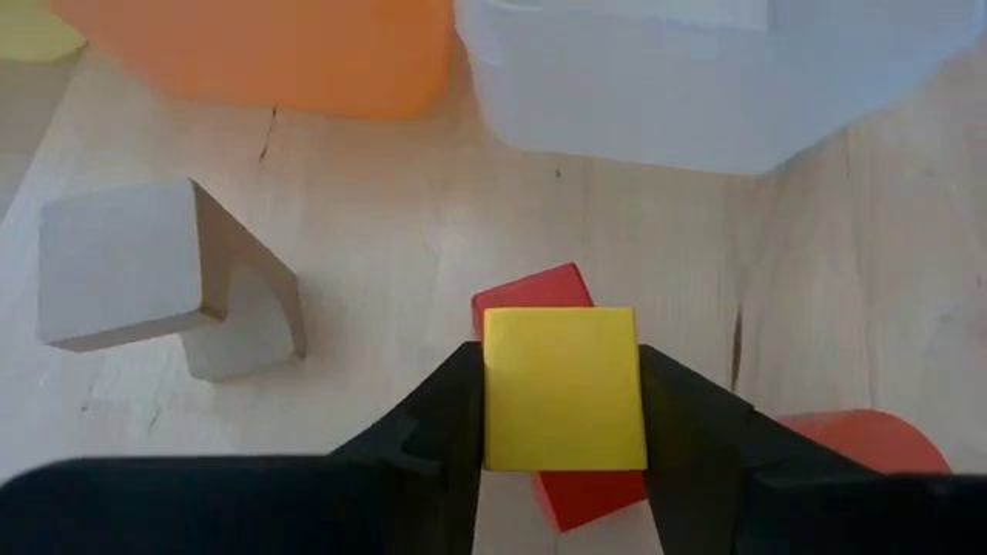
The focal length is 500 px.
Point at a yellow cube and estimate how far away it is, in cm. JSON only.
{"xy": [563, 424], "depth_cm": 8.7}
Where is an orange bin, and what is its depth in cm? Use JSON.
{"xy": [333, 56], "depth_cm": 14.4}
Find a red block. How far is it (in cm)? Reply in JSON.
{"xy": [580, 495], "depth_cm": 11.0}
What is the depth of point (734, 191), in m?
0.175
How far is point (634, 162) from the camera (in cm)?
17.6
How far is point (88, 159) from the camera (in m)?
0.167
